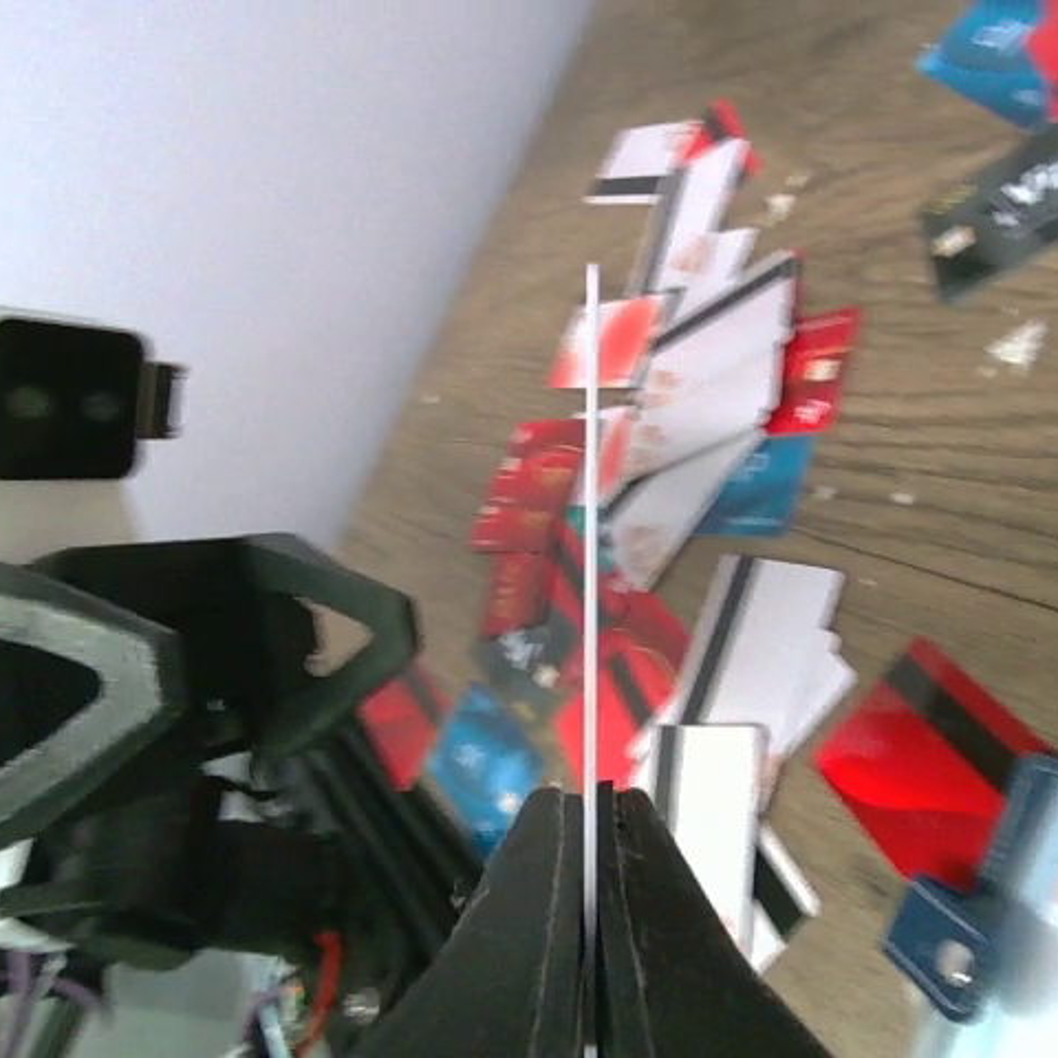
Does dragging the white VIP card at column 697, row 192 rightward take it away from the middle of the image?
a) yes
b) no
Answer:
a
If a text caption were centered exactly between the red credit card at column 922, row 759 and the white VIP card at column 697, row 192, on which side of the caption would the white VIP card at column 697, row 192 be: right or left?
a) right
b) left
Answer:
b
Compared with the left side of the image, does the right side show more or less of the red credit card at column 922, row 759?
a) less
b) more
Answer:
b
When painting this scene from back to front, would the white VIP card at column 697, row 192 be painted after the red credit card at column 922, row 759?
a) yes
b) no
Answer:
b
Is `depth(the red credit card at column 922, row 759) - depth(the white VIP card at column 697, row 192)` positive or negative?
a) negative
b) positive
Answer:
a
